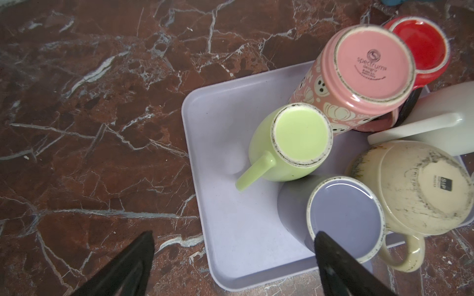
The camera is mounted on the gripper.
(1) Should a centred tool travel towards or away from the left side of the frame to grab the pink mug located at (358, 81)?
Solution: away from
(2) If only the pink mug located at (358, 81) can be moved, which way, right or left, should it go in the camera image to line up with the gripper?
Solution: left
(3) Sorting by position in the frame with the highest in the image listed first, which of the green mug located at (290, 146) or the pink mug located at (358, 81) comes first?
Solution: the pink mug
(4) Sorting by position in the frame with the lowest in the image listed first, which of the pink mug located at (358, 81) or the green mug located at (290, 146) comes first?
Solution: the green mug
